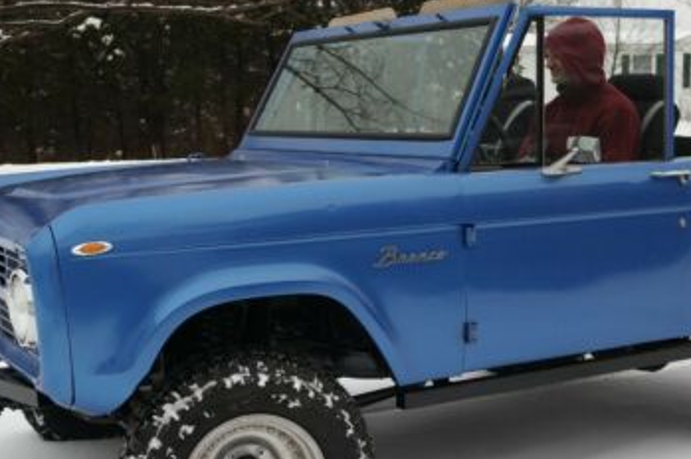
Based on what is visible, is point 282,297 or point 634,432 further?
point 634,432

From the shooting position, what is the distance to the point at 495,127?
415 centimetres

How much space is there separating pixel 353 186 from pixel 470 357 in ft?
2.51

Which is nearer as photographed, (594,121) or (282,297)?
(282,297)

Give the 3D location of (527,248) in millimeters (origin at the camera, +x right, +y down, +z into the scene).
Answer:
(657, 68, 4037)

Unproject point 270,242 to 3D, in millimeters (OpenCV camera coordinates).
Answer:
(-239, 41, 3542)

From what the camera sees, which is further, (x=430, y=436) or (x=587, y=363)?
(x=430, y=436)

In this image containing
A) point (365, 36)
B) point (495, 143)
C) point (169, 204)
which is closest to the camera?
point (169, 204)

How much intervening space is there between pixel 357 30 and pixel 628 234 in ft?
4.96

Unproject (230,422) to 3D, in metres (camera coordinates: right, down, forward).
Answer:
(-0.37, 0.62, 3.56)

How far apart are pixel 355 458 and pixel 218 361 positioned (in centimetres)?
56

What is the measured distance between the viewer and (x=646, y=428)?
5.30m

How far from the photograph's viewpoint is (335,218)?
3658 millimetres

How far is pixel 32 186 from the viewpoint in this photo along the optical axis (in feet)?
14.4

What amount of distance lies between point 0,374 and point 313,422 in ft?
3.53

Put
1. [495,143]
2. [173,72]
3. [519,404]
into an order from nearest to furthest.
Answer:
[495,143], [519,404], [173,72]

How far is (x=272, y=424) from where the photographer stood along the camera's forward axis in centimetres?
362

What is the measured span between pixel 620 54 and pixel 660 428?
1765mm

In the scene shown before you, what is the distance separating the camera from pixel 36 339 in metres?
3.35

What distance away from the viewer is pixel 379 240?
3725 millimetres

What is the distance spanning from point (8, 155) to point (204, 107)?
6.56 m

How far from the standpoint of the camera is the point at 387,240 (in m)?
3.74

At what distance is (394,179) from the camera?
3826 mm
